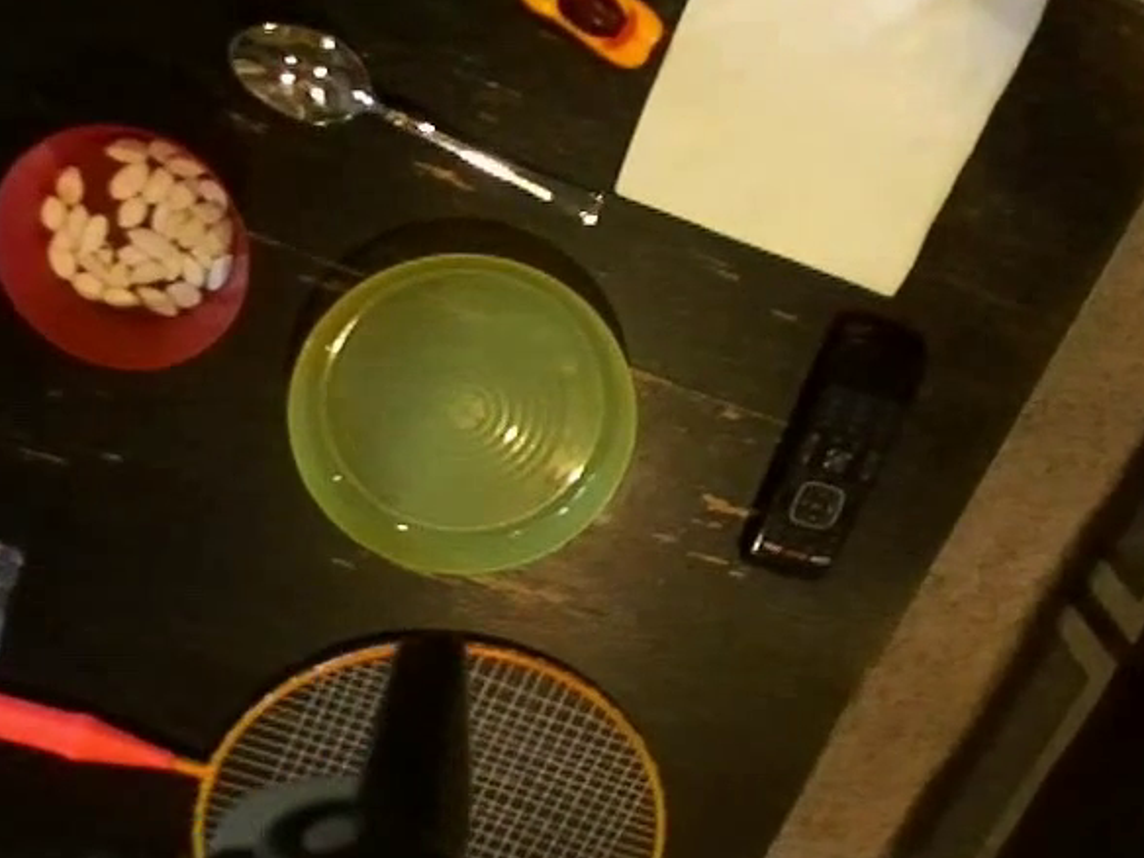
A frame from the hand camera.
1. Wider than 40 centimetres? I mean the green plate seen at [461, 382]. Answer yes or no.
no
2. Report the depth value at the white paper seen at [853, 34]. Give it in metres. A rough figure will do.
roughly 0.71 metres
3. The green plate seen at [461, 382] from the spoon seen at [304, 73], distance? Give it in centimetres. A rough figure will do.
roughly 18 centimetres
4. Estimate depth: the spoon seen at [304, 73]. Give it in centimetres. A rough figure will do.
roughly 70 centimetres
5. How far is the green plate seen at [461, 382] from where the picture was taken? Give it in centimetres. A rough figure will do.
roughly 78 centimetres
